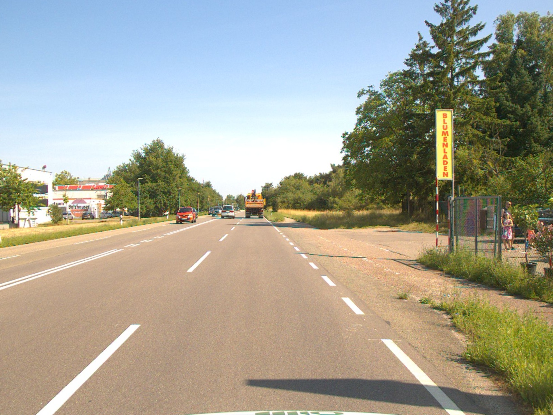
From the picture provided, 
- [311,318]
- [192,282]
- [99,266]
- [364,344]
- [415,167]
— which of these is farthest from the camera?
[415,167]

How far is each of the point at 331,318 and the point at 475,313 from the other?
6.23 feet

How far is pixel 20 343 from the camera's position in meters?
6.28

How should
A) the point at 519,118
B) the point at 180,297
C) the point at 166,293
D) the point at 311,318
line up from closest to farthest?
the point at 311,318
the point at 180,297
the point at 166,293
the point at 519,118

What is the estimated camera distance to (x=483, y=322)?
23.5 ft

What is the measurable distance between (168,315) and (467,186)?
112ft

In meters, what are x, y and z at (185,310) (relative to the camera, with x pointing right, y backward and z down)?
(-1.36, -8.35, 1.46)

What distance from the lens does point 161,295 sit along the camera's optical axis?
957 cm

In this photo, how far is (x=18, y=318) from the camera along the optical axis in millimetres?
7504

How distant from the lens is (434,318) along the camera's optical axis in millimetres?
8048

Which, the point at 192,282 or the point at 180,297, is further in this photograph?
the point at 192,282

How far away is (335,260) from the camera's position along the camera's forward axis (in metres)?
17.0

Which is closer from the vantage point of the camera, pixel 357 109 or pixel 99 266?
pixel 99 266

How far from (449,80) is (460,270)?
31131 mm

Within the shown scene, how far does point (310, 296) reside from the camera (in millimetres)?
9555

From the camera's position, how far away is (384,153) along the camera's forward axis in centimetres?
4325

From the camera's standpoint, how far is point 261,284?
1115cm

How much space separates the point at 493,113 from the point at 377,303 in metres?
35.4

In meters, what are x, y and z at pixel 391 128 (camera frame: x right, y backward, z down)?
(9.51, -46.36, -6.21)

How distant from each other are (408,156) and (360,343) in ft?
118

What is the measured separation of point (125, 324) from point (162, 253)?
11087mm

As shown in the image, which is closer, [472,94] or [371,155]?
[472,94]

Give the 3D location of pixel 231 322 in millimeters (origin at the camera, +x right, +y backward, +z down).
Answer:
(-601, -7472, 1465)
